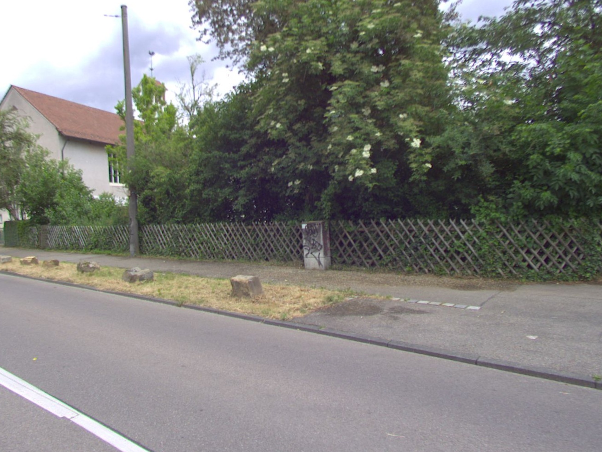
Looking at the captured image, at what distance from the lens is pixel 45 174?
75.8ft

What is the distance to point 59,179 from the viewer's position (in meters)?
23.3

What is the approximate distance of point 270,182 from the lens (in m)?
13.1

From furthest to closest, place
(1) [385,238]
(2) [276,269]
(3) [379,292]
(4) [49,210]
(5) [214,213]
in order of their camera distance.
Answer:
1. (4) [49,210]
2. (5) [214,213]
3. (2) [276,269]
4. (1) [385,238]
5. (3) [379,292]

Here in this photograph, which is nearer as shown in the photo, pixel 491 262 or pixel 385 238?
pixel 491 262

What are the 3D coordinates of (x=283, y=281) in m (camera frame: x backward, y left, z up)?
(-10.01, 0.39, -1.17)

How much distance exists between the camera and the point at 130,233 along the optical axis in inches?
639

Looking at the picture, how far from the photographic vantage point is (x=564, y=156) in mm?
9376

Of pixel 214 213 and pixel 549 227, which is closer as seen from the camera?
pixel 549 227

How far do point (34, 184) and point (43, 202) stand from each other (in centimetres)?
181

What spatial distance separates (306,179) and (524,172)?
204 inches

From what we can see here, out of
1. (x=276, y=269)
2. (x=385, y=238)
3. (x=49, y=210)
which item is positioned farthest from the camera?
(x=49, y=210)

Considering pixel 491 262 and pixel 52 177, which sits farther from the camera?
pixel 52 177

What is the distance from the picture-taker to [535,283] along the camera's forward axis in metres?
8.92

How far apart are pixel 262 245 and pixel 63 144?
3744cm

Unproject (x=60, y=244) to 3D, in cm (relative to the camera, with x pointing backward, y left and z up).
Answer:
(-2097, 1146, -84)

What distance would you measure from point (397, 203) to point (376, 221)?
64 centimetres

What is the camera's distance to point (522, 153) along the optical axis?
9.52 metres

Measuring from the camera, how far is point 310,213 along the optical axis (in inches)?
477

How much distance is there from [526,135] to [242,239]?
7.72 m

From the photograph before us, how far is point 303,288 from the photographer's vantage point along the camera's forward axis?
866cm

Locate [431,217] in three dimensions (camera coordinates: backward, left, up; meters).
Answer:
(-10.28, -2.82, 0.18)

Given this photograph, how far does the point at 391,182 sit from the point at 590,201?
12.2ft
